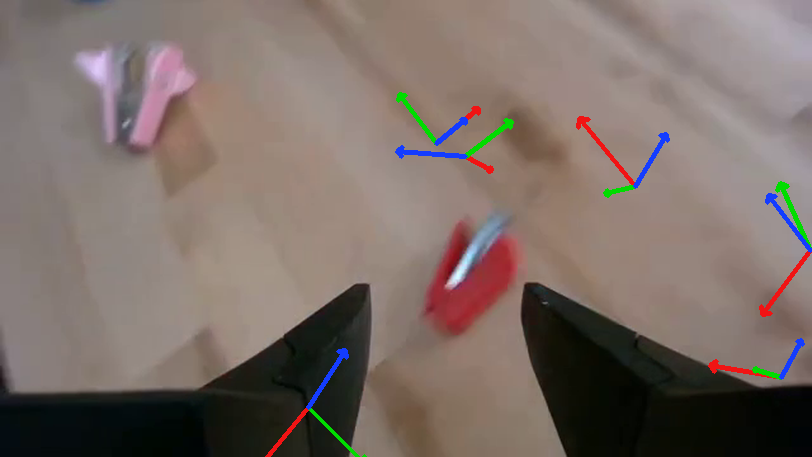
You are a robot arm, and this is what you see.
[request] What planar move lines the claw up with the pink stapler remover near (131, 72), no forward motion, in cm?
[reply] 15.3 centimeters to the left, 5.7 centimeters up
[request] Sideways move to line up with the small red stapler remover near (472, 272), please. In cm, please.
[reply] 1.1 centimeters to the right
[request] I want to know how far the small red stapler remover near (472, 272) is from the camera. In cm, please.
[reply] 14.4 centimeters
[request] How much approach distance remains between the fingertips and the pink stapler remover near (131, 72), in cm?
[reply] 12.6 centimeters
